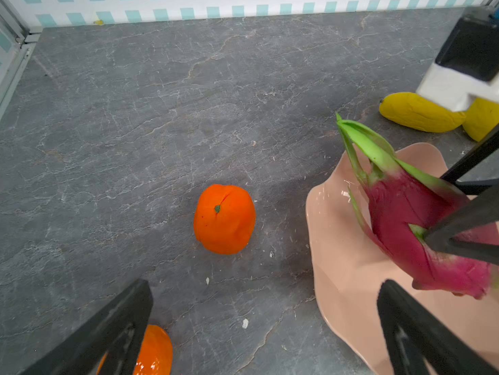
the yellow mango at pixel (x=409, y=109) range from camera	366 mm.
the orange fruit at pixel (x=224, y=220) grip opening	64 mm.
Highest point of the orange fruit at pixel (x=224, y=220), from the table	66 mm.
